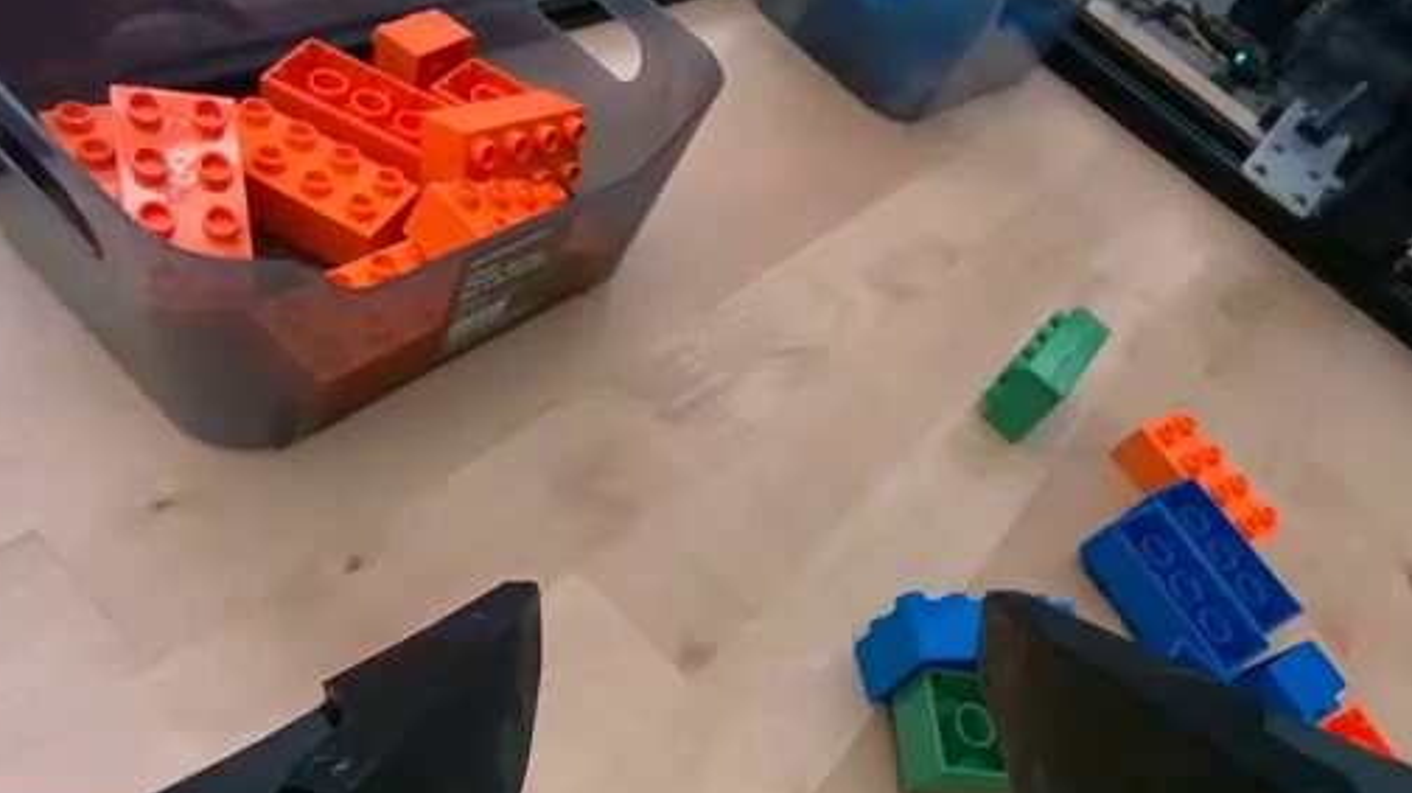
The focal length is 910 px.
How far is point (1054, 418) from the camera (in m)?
0.40
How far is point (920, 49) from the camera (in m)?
0.47
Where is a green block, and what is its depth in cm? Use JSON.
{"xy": [948, 755], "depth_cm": 26.4}
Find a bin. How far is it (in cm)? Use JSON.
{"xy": [29, 37], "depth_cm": 25.3}
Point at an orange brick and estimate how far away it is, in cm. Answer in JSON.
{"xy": [183, 197], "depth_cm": 26.3}
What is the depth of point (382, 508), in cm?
26.2
